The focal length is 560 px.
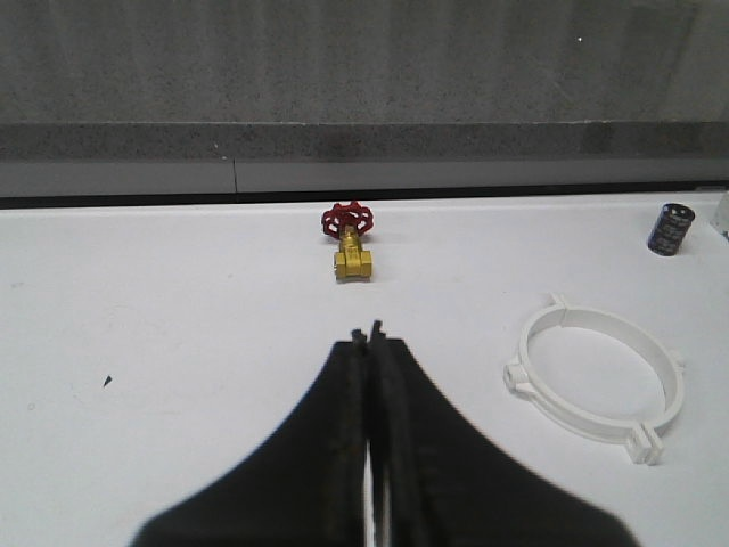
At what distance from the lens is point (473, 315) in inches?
19.79

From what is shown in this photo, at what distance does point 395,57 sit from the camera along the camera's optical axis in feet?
2.284

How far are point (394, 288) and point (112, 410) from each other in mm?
254

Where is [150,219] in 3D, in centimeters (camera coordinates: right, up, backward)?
(-22.5, 3.0, -58.9)

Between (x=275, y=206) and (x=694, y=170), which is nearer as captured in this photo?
(x=275, y=206)

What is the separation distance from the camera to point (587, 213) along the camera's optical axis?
632 mm

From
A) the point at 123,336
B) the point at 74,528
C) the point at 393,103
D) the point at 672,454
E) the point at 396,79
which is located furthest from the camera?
the point at 396,79

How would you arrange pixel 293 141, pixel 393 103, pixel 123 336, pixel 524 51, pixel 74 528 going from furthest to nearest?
pixel 524 51 → pixel 393 103 → pixel 293 141 → pixel 123 336 → pixel 74 528

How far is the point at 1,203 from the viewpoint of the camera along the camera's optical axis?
23.46 inches

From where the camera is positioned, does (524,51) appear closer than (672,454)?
No

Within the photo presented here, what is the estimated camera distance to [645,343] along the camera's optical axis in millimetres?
470

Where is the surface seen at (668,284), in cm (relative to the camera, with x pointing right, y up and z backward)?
(29.3, -3.5, -54.5)

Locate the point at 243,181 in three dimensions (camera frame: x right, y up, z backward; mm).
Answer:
(-133, 72, -610)

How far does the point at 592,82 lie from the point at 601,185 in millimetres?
127

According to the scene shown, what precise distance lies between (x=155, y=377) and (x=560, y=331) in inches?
13.39

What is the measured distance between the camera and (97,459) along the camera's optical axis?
379mm

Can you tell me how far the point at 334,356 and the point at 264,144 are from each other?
47.9cm

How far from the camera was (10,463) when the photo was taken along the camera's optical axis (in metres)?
0.374

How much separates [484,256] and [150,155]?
0.352 m

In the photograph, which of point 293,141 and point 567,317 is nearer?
point 567,317

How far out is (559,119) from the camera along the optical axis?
0.598 m

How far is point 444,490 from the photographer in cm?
6.6

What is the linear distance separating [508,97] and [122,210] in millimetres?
442
